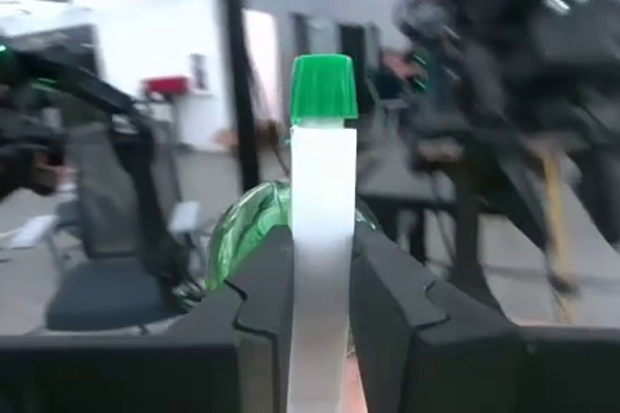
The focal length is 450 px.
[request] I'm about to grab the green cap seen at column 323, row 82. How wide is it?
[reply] 13mm
